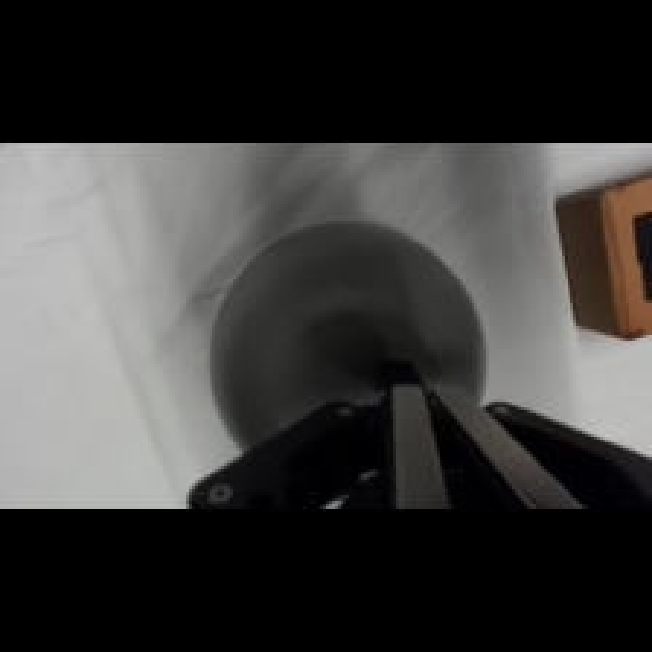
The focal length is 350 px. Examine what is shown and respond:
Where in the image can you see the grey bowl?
[312,336]

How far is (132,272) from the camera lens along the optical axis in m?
0.218

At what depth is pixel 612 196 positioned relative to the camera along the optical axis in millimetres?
191

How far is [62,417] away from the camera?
23.3 centimetres

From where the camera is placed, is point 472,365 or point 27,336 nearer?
point 472,365

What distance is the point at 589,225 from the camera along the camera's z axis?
206 mm

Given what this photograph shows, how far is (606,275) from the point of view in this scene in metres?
0.206

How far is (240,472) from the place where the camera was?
0.087 meters

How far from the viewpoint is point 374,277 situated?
0.179 meters

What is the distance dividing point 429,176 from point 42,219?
23.4 cm

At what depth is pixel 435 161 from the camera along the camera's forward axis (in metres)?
0.216

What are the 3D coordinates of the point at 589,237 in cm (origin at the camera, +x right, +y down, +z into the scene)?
(15.5, -5.5, 20.8)

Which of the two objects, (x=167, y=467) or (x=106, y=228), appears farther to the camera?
(x=167, y=467)

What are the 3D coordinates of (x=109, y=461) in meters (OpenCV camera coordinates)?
(-0.150, 0.090, 0.241)

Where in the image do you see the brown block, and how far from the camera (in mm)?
(612,254), 199 mm

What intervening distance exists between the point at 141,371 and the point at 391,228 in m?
0.186

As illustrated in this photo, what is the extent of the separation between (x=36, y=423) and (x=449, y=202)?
30.5 centimetres

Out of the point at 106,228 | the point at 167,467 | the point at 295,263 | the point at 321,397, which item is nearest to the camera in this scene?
the point at 321,397

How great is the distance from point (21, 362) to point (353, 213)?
23.1 cm
